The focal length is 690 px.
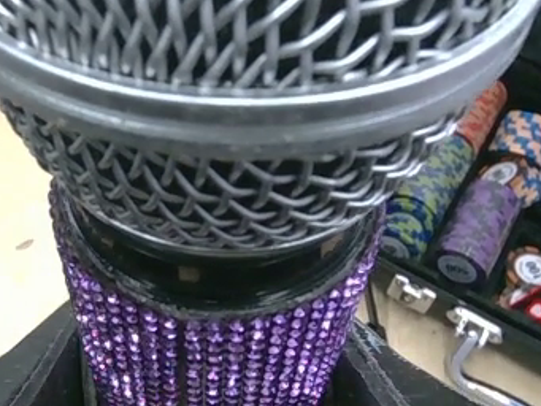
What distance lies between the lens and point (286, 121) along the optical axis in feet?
0.21

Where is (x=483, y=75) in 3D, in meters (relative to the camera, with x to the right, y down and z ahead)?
(0.020, -0.012, 0.067)

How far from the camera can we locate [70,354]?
0.12 m

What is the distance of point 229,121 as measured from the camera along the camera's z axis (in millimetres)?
62

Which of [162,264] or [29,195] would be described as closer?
[162,264]

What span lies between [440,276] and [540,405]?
0.10 metres

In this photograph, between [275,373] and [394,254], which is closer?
[275,373]

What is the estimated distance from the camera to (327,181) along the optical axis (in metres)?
0.07

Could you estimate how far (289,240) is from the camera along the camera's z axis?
3.10 inches

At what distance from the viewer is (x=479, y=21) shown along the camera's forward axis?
65 mm

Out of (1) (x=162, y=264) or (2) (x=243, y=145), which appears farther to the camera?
(1) (x=162, y=264)

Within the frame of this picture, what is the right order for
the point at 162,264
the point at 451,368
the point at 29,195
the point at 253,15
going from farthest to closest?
the point at 29,195 → the point at 451,368 → the point at 162,264 → the point at 253,15

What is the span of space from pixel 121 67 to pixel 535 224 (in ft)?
1.61

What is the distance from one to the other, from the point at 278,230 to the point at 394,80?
0.071 ft

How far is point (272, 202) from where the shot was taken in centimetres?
7.2

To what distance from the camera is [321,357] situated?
0.335 feet

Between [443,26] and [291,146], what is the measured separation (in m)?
0.02

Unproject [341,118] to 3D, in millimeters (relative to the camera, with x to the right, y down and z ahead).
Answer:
(6, -8, 64)

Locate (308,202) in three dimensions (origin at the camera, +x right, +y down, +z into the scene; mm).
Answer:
(4, 0, 73)

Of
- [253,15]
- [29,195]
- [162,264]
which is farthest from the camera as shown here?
[29,195]

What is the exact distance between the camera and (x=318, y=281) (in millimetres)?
89

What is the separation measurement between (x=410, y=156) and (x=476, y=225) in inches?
16.19

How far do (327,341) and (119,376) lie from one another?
3.2 centimetres
